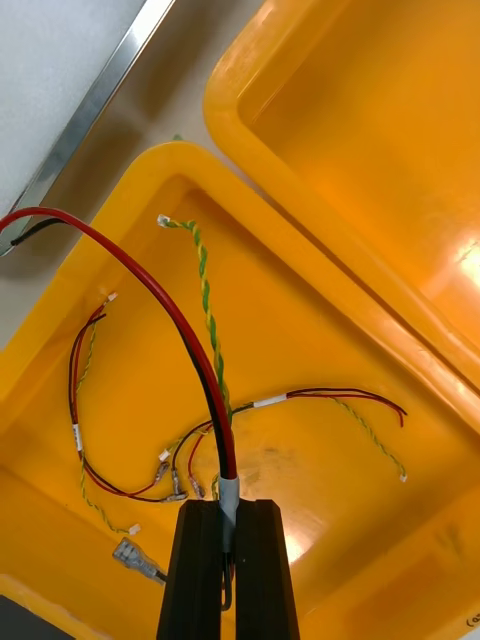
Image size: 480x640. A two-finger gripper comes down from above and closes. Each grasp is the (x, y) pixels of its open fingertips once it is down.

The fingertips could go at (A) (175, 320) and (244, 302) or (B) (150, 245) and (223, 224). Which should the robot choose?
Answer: A

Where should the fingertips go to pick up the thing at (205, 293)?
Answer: [[178, 321], [232, 286]]

